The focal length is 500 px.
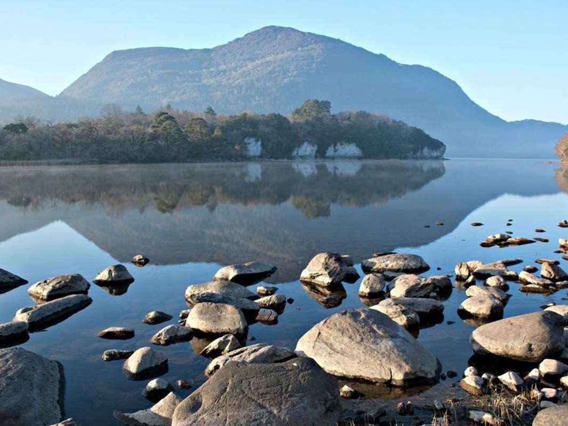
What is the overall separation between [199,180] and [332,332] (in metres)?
47.0

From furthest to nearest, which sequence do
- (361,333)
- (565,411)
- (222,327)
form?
(222,327) → (361,333) → (565,411)

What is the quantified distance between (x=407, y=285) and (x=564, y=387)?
19.0 feet

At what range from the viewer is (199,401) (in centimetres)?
693

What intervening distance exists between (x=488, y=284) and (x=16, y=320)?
13.0 m

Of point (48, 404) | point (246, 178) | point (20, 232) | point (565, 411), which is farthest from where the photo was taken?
point (246, 178)

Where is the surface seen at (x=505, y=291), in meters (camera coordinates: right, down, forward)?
(6.46, 2.29, 14.66)

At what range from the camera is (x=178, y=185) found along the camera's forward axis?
161 ft

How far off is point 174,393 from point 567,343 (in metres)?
7.91

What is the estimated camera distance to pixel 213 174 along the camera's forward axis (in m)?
66.0

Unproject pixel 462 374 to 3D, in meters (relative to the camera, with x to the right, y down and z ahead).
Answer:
(3.33, 3.01, 9.35)

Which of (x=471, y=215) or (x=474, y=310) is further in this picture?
(x=471, y=215)

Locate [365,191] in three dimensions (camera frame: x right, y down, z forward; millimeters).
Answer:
(7235, -1866, 44693)

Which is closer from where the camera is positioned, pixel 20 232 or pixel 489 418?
pixel 489 418

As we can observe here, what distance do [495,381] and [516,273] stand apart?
27.9ft

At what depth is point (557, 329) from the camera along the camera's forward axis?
392 inches

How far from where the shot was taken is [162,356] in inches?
388

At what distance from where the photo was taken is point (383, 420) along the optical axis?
7.65m

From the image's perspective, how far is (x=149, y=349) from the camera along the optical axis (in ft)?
31.9

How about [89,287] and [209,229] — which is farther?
[209,229]

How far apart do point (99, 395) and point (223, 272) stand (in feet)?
26.6

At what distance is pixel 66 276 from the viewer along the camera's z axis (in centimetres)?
1523

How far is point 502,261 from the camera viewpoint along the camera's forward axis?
1836 cm
